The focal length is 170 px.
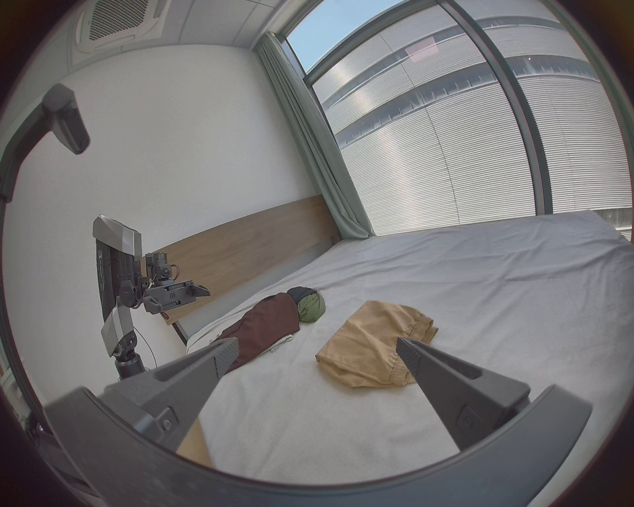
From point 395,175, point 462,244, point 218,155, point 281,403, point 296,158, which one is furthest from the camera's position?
point 296,158

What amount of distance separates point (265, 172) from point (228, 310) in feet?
3.417

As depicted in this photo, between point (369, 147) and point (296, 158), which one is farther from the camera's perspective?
point (296, 158)

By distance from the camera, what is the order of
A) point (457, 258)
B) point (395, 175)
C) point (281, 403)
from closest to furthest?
1. point (281, 403)
2. point (457, 258)
3. point (395, 175)

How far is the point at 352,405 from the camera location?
257 mm

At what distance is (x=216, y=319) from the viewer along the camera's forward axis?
35.65 inches

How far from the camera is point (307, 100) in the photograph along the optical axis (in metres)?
1.167

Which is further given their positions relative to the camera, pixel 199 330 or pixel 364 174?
pixel 364 174

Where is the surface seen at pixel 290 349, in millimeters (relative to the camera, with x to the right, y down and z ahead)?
(-79, 293, 481)

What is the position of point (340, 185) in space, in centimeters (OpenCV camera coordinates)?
(20.6, -56.9, 134.8)

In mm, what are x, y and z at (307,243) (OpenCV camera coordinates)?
(-71, -84, 1376)

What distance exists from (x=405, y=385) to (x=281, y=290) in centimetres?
77.5

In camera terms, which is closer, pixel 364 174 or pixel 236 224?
pixel 236 224

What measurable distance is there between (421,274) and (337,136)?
4.280 ft

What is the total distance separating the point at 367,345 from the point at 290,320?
340 mm

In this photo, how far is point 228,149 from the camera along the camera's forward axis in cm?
105.5

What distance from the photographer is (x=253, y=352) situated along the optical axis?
491 mm

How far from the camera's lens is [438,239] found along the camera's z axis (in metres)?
0.820

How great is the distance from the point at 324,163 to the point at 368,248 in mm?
798

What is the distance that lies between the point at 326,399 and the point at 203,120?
1675mm

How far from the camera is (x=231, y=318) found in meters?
0.791

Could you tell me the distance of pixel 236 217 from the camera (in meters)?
1.074

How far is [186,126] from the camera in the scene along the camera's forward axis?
83.6cm
